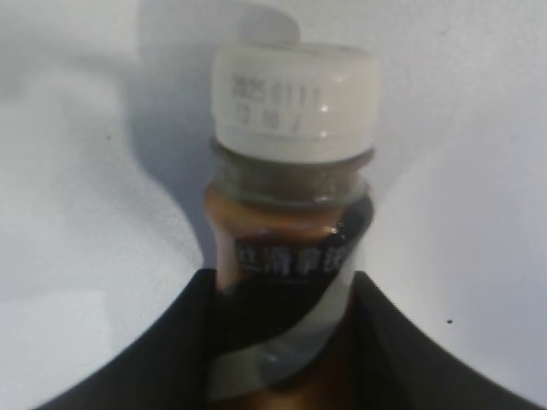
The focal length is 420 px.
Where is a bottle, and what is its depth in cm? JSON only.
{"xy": [289, 205], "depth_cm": 7.7}
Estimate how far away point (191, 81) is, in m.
0.103
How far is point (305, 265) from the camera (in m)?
0.079
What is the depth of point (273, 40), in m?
0.100
